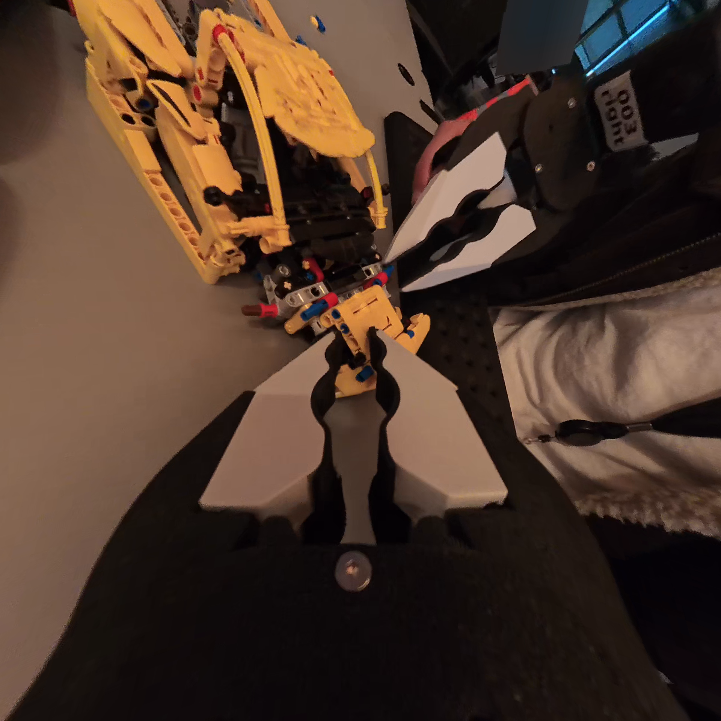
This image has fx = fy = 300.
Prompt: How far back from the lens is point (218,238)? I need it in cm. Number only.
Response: 13

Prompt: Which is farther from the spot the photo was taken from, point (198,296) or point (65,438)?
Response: point (198,296)

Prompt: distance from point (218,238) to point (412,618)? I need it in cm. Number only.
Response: 14

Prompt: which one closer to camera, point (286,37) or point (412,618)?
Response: point (412,618)

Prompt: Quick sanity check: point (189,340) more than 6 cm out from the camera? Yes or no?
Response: Yes

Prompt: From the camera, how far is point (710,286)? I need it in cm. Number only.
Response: 22

